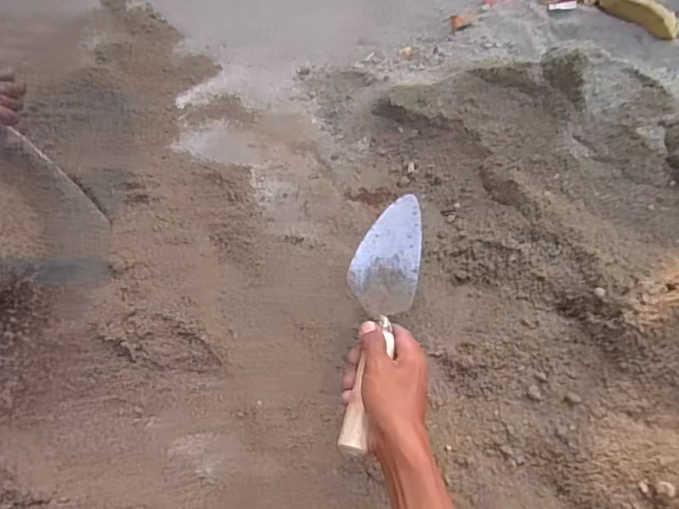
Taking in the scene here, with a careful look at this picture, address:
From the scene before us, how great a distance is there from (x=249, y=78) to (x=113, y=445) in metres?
0.60

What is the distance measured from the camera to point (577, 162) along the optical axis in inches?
29.47

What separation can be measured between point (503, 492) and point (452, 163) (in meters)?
0.45

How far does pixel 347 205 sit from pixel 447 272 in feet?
0.57

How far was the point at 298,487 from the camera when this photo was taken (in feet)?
1.99

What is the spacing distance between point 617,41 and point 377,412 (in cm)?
78.1

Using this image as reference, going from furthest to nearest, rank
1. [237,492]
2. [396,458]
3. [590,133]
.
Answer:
[590,133], [237,492], [396,458]

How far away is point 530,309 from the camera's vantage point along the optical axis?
0.69 m

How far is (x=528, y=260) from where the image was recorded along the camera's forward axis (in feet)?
2.34

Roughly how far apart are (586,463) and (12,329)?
2.037 ft

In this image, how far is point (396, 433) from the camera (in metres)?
0.48

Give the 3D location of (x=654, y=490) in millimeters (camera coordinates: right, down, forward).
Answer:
(321, 241, 569)

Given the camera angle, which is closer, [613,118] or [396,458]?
[396,458]

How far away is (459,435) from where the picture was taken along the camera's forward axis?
2.100 feet

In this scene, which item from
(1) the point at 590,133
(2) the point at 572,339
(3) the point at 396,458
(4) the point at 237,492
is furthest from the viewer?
(1) the point at 590,133

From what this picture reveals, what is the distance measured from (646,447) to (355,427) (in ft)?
1.04

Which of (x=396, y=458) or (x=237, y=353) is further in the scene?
(x=237, y=353)

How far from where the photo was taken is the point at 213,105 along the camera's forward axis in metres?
0.87

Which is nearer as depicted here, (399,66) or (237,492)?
(237,492)

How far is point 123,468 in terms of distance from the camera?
0.59 m

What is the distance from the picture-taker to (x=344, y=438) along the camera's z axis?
524 mm

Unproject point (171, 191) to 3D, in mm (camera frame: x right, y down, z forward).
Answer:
(-232, -86, 750)

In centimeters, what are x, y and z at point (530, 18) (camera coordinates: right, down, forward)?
(31.9, -39.6, 92.9)
